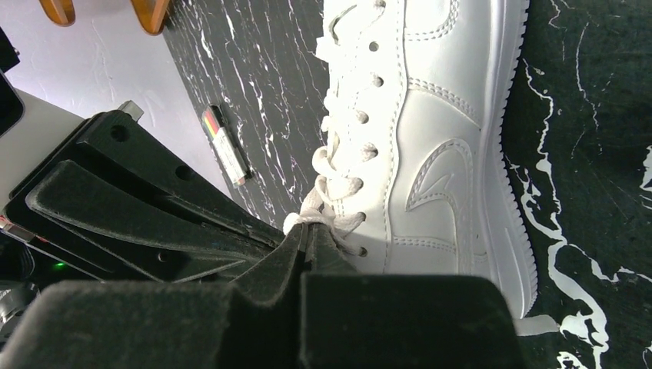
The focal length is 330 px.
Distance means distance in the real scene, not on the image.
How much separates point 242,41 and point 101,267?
0.31 metres

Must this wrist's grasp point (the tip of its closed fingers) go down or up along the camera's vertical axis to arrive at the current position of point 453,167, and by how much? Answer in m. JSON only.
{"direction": "up", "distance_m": 0.026}

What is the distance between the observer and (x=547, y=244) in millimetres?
179

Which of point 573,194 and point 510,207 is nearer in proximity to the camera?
point 573,194

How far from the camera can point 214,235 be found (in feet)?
0.50

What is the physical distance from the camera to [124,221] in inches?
5.58

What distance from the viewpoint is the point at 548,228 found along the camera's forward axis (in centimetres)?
17.4

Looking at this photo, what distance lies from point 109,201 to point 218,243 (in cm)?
4.9

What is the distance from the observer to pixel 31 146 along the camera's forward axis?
0.14 meters

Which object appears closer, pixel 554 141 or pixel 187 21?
pixel 554 141

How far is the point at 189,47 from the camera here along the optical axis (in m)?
0.58

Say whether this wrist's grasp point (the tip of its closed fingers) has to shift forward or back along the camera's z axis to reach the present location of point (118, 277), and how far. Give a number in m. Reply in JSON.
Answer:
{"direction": "forward", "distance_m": 0.020}

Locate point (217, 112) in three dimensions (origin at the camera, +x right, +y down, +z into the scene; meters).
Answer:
(-0.191, -0.131, 0.580)

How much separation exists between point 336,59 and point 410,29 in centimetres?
3.0

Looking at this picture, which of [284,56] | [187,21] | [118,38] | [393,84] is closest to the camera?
[393,84]

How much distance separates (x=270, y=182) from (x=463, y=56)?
1.375 ft

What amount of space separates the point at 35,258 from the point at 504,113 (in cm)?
29.7

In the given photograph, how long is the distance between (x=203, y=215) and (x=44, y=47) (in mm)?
738

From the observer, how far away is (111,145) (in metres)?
0.15

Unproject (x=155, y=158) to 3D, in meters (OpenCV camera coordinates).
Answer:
(-0.081, -0.014, 0.157)

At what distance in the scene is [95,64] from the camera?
0.68 m

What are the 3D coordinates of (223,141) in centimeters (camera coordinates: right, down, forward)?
(-18.6, -8.3, 59.9)

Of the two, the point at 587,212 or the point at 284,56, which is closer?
the point at 587,212

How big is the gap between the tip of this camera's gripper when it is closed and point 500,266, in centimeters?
10.4

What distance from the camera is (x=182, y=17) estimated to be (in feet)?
1.76

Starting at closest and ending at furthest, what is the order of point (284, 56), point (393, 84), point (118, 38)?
point (393, 84), point (284, 56), point (118, 38)

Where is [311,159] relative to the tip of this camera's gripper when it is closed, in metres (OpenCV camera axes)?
(-0.009, -0.049, 0.221)
